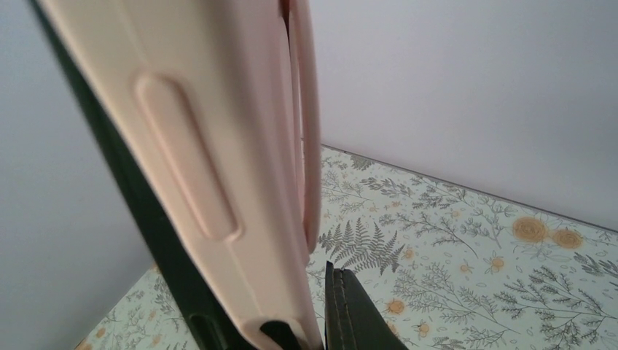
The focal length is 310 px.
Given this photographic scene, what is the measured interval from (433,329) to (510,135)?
0.260m

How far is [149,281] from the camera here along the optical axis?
673 millimetres

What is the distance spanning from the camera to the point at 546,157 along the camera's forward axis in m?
0.371

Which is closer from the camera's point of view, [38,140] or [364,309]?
[364,309]

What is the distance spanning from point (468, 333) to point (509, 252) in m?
0.122

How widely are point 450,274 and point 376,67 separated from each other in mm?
305

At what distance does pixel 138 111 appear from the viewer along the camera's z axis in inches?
1.60

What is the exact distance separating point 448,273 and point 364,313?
16.56 inches

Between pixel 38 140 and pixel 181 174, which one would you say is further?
pixel 38 140

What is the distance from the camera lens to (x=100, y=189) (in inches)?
25.37

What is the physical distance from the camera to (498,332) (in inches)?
14.43

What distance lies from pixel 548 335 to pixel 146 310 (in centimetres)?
66.0

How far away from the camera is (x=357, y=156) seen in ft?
2.145

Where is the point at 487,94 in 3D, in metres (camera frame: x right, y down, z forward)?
(0.203, -0.096, 0.356)

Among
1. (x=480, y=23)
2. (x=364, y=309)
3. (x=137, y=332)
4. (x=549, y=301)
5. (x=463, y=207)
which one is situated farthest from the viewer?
(x=137, y=332)

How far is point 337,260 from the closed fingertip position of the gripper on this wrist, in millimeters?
438

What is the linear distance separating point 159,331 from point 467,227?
0.566 meters

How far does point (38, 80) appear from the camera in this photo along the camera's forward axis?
53.3cm

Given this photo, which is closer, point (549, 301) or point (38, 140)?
point (549, 301)

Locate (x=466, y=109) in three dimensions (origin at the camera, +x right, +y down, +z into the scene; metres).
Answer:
(0.197, -0.087, 0.392)

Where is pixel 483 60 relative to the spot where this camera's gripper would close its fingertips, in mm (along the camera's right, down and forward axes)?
(180, -158, 231)

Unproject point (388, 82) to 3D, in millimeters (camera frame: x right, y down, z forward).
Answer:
(111, -135, 444)

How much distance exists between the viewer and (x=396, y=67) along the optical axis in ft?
1.356

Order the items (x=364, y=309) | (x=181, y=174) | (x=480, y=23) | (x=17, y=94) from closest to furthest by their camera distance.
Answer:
(x=181, y=174)
(x=364, y=309)
(x=480, y=23)
(x=17, y=94)

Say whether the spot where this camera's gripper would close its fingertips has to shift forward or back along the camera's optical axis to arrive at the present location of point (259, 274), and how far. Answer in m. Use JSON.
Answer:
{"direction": "back", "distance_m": 0.041}

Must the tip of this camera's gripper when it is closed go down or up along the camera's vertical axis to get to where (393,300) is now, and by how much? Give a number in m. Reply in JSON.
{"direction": "down", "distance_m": 0.138}

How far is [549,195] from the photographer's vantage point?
41.6 centimetres
